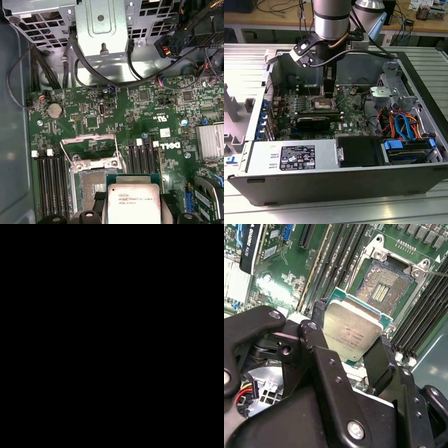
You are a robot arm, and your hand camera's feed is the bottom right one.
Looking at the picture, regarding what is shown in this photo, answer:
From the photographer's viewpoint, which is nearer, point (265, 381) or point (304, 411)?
point (304, 411)

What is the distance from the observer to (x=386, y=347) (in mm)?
146

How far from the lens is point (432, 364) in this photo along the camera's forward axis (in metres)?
0.250

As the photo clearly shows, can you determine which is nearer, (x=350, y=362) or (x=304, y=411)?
(x=304, y=411)

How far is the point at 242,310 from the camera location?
0.810 ft

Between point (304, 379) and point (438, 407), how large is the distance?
0.070 metres

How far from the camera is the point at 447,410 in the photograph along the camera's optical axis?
103 mm

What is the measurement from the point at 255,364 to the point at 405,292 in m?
0.187

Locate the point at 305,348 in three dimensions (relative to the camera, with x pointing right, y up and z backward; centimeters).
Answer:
(-1.4, -0.6, -9.8)

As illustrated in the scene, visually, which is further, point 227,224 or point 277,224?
point 227,224

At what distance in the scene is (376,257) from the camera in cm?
21.1

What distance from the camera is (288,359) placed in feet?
0.357

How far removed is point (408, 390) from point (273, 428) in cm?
6.8

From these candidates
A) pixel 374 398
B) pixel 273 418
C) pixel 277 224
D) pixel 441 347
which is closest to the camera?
pixel 273 418

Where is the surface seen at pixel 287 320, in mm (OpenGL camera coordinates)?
(-28, 9, -120)

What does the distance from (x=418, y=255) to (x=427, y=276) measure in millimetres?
26

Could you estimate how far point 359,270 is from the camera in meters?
0.222

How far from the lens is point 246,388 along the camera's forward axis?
0.842 feet

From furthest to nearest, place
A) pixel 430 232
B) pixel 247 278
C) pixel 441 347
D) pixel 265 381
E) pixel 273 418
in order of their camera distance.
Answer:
pixel 265 381, pixel 441 347, pixel 247 278, pixel 430 232, pixel 273 418

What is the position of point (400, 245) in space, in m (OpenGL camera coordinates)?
(0.065, 0.091, -0.211)

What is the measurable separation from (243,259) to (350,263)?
0.350 feet

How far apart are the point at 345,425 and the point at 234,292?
0.214 meters

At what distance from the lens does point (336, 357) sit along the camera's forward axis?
94 millimetres
